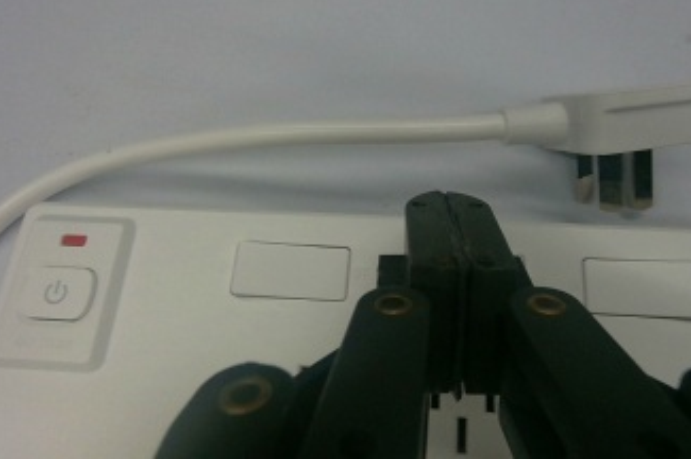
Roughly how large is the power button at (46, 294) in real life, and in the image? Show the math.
Physical size ≈ 1.8 cm
Edge pixels: (22, 294), (92, 294)
Apparent size = 92 − 22 = 70 px
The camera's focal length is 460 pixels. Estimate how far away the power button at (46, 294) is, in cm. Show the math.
Distance from the camera = focal length × physical size / apparent size = 460 × 1.8 / 70 = 11.8 cm
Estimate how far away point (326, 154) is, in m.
0.15
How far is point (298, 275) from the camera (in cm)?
11.8
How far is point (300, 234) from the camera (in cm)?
12.1
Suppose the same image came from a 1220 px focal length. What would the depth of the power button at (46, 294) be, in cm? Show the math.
Distance from the camera = focal length × physical size / apparent size = 1220 × 1.8 / 70 = 31.4 cm
